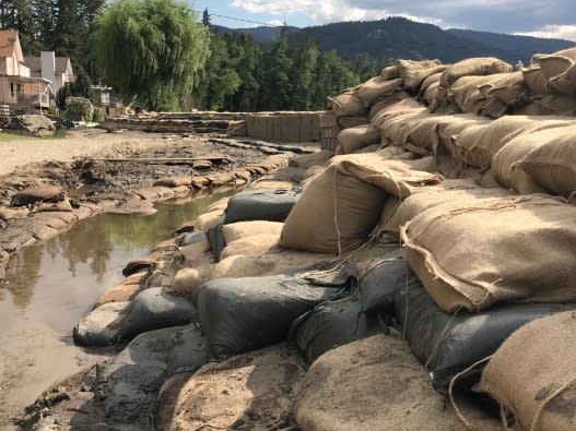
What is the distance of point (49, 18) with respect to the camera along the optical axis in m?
52.5

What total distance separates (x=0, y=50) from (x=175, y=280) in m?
35.0

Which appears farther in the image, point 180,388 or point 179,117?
point 179,117

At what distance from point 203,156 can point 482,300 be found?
14.1 metres

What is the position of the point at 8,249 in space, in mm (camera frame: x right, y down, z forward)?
(-2928, 354, 6759)

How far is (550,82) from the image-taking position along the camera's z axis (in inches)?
163

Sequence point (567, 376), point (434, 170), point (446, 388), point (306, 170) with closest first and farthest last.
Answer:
point (567, 376) < point (446, 388) < point (434, 170) < point (306, 170)

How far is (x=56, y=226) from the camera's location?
8.05m

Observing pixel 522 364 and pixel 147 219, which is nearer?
pixel 522 364

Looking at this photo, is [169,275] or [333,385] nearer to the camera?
[333,385]

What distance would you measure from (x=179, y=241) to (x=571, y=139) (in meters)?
4.35

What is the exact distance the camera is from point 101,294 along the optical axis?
18.9 feet

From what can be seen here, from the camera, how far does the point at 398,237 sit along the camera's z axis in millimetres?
3202

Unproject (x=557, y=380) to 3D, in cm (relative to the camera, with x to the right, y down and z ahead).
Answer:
(60, 37, 149)

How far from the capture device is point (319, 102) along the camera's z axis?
53.2 meters

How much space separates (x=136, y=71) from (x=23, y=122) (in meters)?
8.83

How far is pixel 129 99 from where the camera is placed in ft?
99.6

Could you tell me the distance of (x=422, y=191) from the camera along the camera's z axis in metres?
3.07

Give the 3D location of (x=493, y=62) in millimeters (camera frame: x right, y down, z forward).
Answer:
(1821, -1360, 5987)

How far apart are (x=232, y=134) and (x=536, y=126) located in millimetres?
18889

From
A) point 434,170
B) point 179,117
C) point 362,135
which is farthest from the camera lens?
point 179,117

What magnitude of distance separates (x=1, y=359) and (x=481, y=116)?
3.66 m

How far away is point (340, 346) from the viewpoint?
2.42 m
